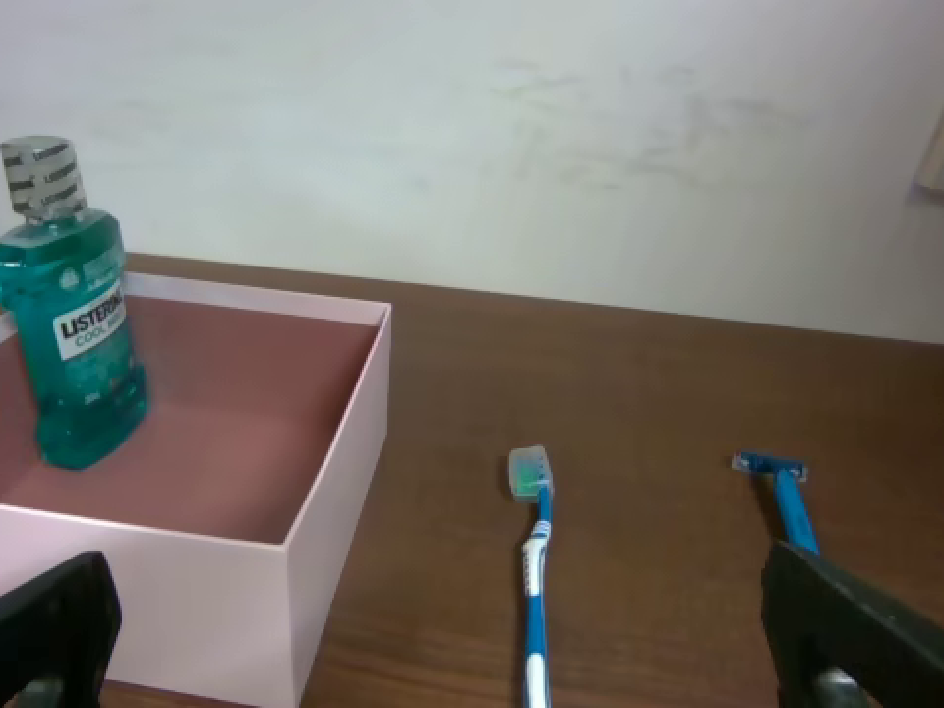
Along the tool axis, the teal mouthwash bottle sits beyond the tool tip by 22.4 centimetres.
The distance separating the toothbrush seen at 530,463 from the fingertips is 28.7 centimetres.
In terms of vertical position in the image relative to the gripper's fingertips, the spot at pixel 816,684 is further down.
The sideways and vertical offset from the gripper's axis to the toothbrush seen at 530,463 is 6.2 centimetres right and 14.3 centimetres down.
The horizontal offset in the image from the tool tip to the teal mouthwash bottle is 17.7 centimetres left.
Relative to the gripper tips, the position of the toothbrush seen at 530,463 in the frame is higher.
